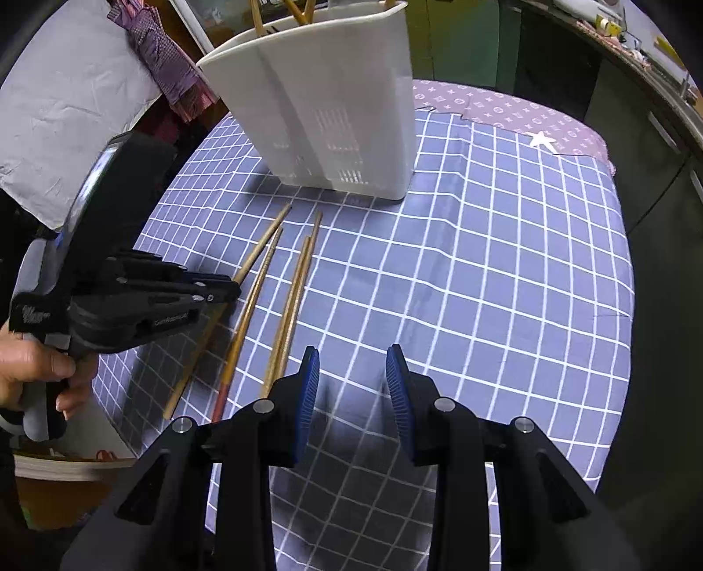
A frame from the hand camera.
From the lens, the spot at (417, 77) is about 48.5 inches away.
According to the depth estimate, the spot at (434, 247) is 7.8 inches from the camera.
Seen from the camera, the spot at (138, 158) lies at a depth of 3.1 inches.
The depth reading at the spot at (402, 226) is 8.3 inches.
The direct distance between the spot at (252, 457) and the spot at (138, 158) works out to 4.7 inches.
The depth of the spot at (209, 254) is 10.0 inches.
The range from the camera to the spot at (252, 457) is 2.2 inches.
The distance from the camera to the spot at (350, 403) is 6.8 inches.
